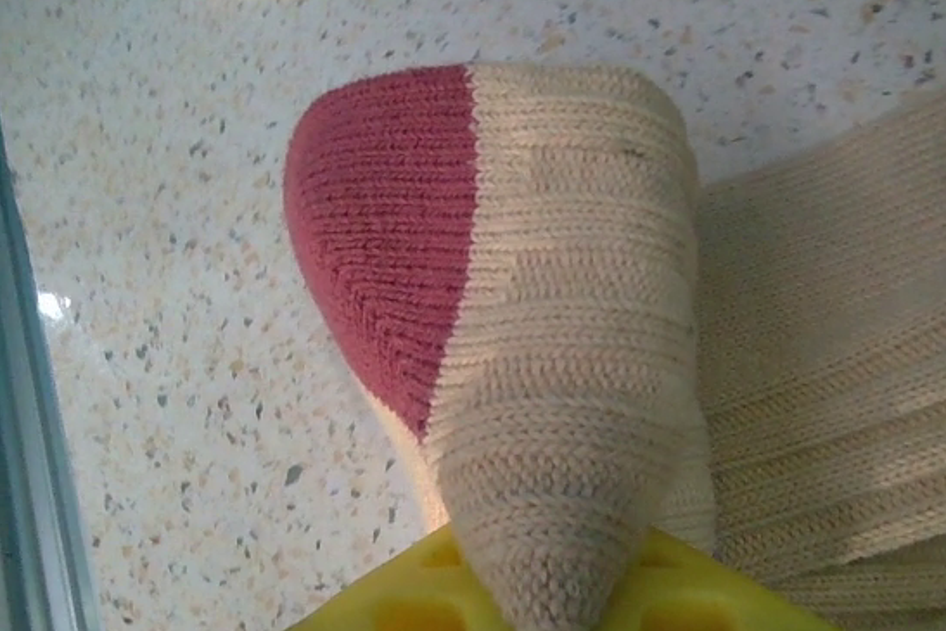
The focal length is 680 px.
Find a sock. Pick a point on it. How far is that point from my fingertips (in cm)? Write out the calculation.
Where the fingertips would meet: at (560, 567), depth ≈ 9.3 cm
Sock: at (492, 227), depth ≈ 8.3 cm
Forward = object depth − fingertip depth = 8.3 − 9.3 = -1.0 cm
Right of the fingertips ≈ -0.9 cm
Down from the fingertips ≈ -4.5 cm
Total distance = √(forward² + right² + down²) = √((-1.0)² + (-0.9)² + (-4.5)²) = 4.7 cm
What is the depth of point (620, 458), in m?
0.074
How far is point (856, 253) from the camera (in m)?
0.113
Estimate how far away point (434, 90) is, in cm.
8.7
